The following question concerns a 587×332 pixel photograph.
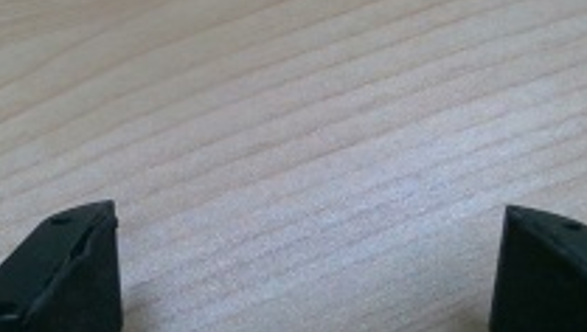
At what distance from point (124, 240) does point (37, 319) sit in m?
0.051

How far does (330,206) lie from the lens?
0.119 m

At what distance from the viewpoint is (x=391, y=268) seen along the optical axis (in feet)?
0.369

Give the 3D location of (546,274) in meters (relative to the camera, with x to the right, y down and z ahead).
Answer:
(0.033, 0.014, 0.083)

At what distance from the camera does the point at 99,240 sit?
8.0 cm

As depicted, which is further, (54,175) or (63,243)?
(54,175)

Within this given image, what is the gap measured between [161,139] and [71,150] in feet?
0.060

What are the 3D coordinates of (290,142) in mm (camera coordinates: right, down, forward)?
(-1, -5, 127)

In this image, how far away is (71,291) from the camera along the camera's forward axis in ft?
0.230

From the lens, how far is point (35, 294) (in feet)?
0.208

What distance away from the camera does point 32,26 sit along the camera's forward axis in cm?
14.1

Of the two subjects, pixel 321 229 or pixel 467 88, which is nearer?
pixel 321 229

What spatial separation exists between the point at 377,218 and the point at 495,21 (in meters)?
0.063

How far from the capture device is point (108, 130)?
126mm

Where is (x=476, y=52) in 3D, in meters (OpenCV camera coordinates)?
(0.041, -0.026, 0.145)

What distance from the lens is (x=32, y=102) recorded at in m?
0.129

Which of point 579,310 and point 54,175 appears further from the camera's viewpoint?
point 54,175

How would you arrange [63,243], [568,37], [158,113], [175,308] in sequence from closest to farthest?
[63,243] → [175,308] → [158,113] → [568,37]

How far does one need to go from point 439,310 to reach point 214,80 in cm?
6.8

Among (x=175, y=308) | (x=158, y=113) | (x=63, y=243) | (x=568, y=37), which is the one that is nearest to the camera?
(x=63, y=243)

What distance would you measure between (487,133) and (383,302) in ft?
0.150

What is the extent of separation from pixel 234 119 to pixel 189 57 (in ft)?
0.067

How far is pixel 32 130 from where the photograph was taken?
0.408 feet
